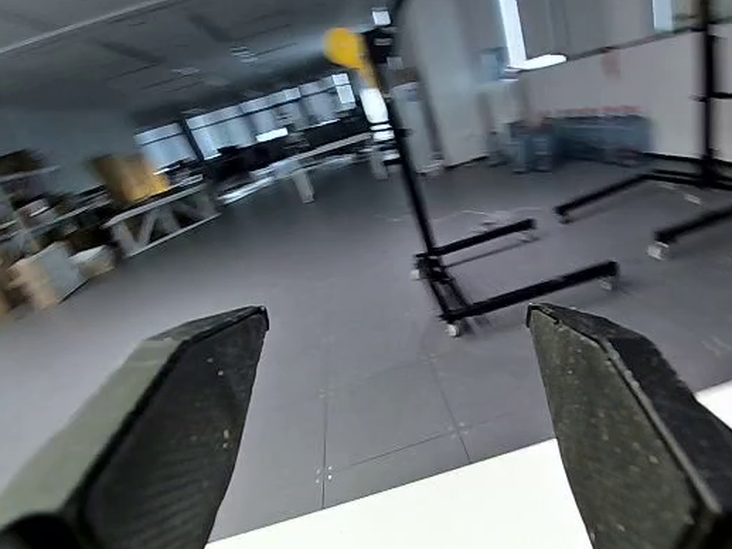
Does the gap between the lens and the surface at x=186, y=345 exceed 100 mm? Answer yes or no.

no

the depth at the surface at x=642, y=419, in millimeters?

61

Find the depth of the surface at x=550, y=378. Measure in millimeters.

87

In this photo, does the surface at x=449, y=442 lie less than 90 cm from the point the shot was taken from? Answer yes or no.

no

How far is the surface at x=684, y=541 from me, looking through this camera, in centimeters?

5.7

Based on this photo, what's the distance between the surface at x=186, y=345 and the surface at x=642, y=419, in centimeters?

7.3

